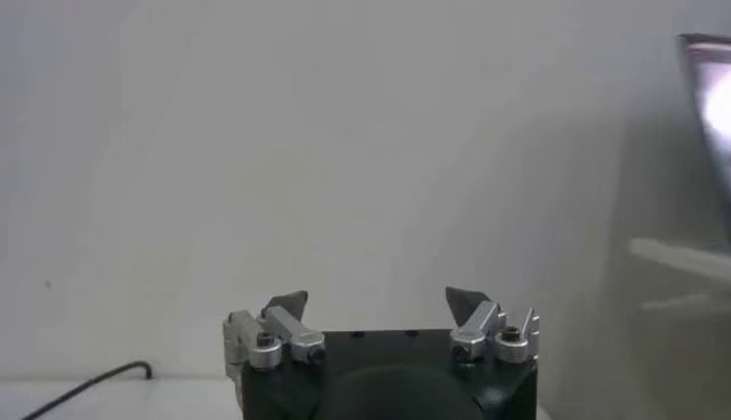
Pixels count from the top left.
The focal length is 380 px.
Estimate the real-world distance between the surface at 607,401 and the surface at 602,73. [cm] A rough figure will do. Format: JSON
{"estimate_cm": 47}
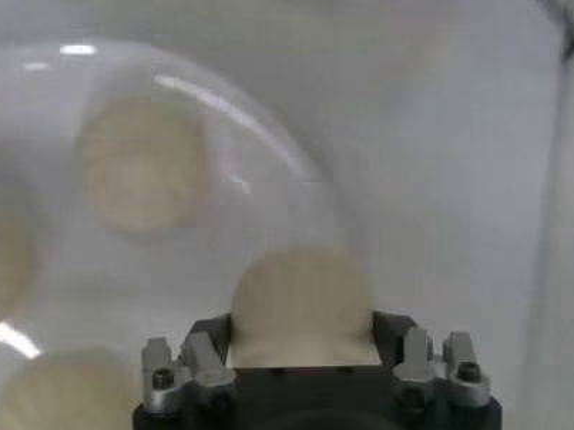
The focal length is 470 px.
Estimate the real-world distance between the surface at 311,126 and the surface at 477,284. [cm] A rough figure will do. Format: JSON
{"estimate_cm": 18}
